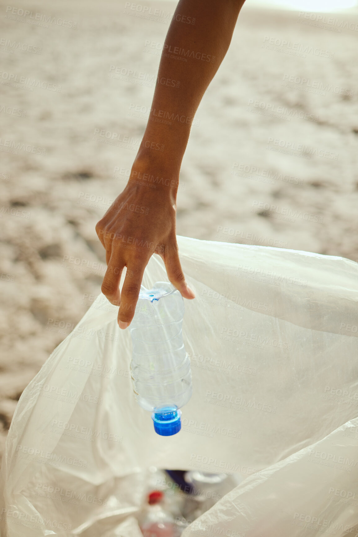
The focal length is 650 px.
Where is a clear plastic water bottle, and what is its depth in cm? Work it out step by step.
Pixel: (160, 356)
Edge pixels: (156, 283), (165, 435)
Size in pixels = √((165 - 156)² + (435 - 283)²) = 152 px
Physical size ≈ 17.0 cm
Depth = focal length × physical size / size in pixels = 650 × 17.0 / 152 = 72.7 cm
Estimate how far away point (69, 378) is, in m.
0.650
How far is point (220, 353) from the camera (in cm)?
71.0
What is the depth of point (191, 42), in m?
0.553
